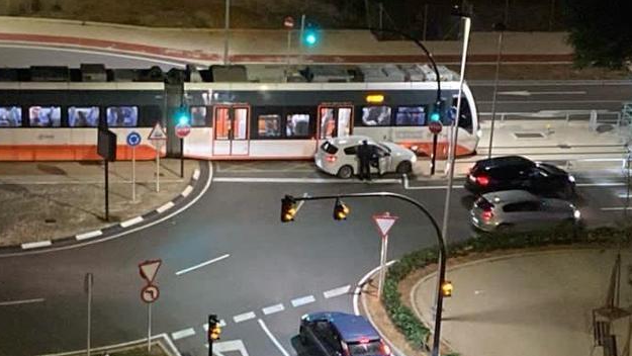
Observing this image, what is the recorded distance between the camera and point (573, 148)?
140ft

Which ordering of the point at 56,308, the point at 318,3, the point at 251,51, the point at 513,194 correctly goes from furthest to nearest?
the point at 318,3 > the point at 251,51 > the point at 513,194 > the point at 56,308

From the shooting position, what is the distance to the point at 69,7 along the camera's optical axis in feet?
188

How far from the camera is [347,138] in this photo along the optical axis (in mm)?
37925

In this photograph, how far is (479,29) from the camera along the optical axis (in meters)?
59.6

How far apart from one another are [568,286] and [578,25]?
13.2 meters

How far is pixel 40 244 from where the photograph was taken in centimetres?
3077

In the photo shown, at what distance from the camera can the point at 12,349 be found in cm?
2517

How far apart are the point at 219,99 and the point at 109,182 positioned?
4793mm

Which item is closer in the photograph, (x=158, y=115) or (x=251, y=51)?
(x=158, y=115)

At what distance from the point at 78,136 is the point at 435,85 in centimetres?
1265

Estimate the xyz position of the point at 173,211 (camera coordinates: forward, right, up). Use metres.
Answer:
(33.79, -4.44, -1.06)

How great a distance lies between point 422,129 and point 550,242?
7.80 m

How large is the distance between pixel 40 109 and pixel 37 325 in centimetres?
1172

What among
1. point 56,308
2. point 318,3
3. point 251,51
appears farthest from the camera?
point 318,3

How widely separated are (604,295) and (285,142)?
12.9m

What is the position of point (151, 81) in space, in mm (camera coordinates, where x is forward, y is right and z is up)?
(36864, -5622, 3293)

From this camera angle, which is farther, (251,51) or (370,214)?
(251,51)

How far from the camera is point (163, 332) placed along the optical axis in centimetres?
2653

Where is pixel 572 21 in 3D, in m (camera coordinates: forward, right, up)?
(41.10, 9.63, 5.87)

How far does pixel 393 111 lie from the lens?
38.8 meters

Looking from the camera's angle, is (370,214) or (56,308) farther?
(370,214)

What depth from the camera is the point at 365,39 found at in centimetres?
5615
